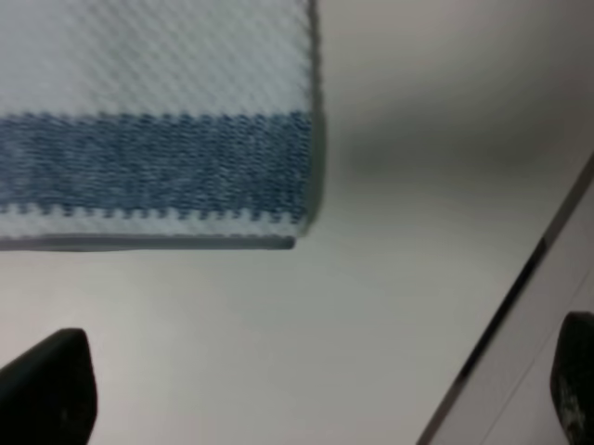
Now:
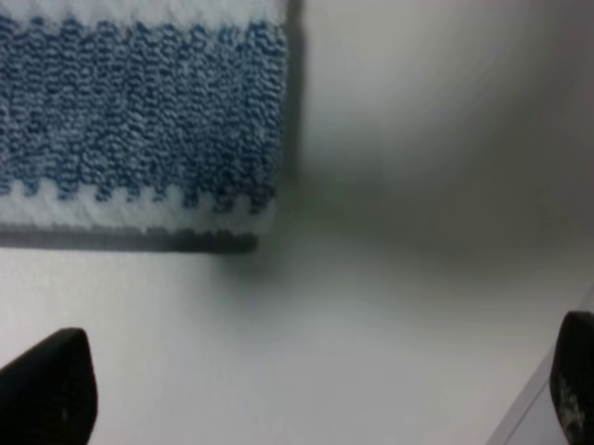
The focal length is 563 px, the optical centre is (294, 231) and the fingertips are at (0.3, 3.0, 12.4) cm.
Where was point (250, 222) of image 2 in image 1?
[290, 229]
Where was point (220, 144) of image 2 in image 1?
[273, 183]
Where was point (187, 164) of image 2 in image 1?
[253, 196]
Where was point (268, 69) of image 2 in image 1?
[301, 138]
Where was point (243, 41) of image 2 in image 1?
[286, 122]
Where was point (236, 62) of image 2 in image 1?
[282, 135]
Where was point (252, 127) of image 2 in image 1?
[292, 172]
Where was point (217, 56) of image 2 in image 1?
[271, 132]
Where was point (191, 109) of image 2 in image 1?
[255, 163]
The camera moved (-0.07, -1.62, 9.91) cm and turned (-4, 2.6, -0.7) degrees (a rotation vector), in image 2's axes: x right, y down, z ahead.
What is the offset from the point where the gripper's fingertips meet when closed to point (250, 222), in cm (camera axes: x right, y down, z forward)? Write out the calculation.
In image 1: (290, 229)
Lens distortion: small
With the camera's turn undone = (290, 229) rotated by (4, -2.6, 0.7) degrees = (265, 189)
Shift in y = 189 - 222 = -33 px
Pixels from centre = 189 - 231 = -42 px
Depth = (focal length * move down - pixels from centre * move ahead) / shift = (563 * (-1.62) - (-42) * 9.91) / (-33) = (-912.06 - (-416.22)) / (-33) = -495.84 / (-33) = 15.0 cm
Right of the camera = (x - centre x) * depth / focal length = (250 - 294) * 15.0 / 563 = -1.2 cm
Down from the camera = (y - centre y) * depth / focal length = (222 - 231) * 15.0 / 563 = -0.2 cm
From the fingertips = (right, down, depth) - fingertips = (-1.2, -0.2, 15.0) - (0.3, 3.0, 12.4) = (-1.5, -3.2, 2.6) cm
Between the fingers? no
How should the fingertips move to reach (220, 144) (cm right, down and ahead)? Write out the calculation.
In image 1: (273, 183)
Lens distortion: small
With the camera's turn undone = (273, 183) rotated by (4, -2.6, 0.7) degrees = (248, 143)
Shift in x = 248 - 220 = 28 px
Pixels from centre = 248 - 294 = -46 px
Depth = (focal length * move right - pixels from centre * move ahead) / shift = (563 * (-0.07) - (-46) * 9.91) / 28 = (-39.41 - (-455.86)) / 28 = 416.45 / 28 = 14.9 cm
Right of the camera = (x - centre x) * depth / focal length = (220 - 294) * 14.9 / 563 = -2.0 cm
Down from the camera = (y - centre y) * depth / focal length = (144 - 231) * 14.9 / 563 = -2.3 cm
From the fingertips = (right, down, depth) - fingertips = (-2.0, -2.3, 14.9) - (0.3, 3.0, 12.4) = (-2.3, -5.3, 2.5) cm
Between the fingers? no
